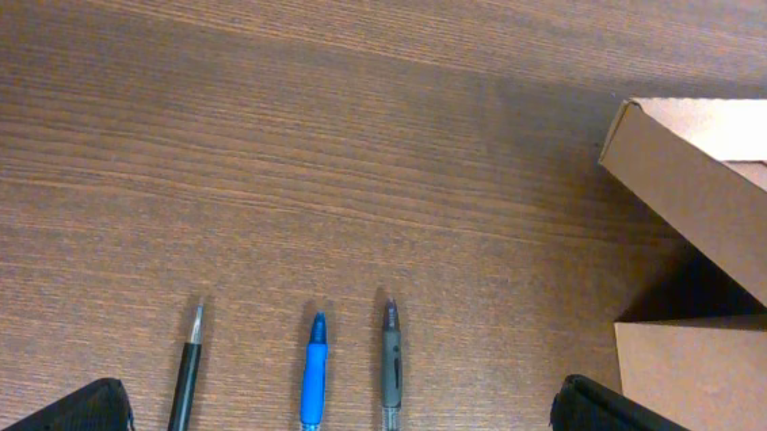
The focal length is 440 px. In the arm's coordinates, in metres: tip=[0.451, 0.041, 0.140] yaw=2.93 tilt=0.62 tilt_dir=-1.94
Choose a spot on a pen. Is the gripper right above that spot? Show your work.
Pen: at (317, 347)
Going straight down, the gripper lands at: (315, 349)
Gap right in the image ≈ 0.002 m
Gap up in the image ≈ 0.001 m
Image right, in the arm's axes = (cos(yaw), sin(yaw)) = (cos(2.93), sin(2.93)) = (-0.978, 0.210)
Image up, in the arm's axes = (-sin(yaw), cos(yaw)) = (-0.210, -0.978)
Move = gap right × image right + gap up × image up = 0.002 × (-0.978, 0.210) + 0.001 × (-0.210, -0.978) = (-0.002, -0.001) m
Target = tip + move = (0.451, 0.041) + (-0.002, -0.001) = (0.449, 0.040) m
Length of the move = √((-0.002)² + (-0.001)²) = 0.002 m
Lined up (within 0.02 m)? 0.002 < 0.02, so yes
